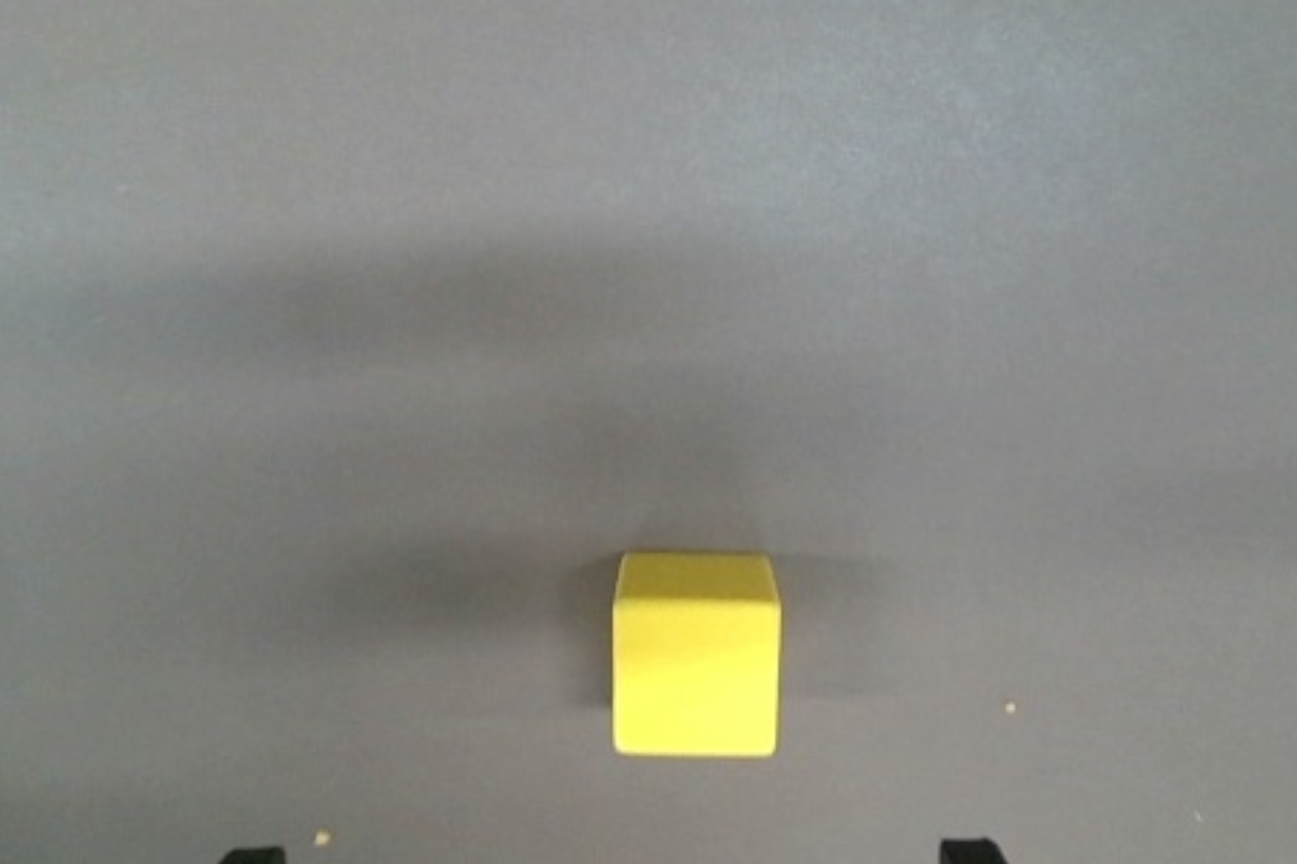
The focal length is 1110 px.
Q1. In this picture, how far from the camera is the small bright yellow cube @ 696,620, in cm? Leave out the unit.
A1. 32.6

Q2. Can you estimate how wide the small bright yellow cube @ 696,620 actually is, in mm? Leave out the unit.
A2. 49

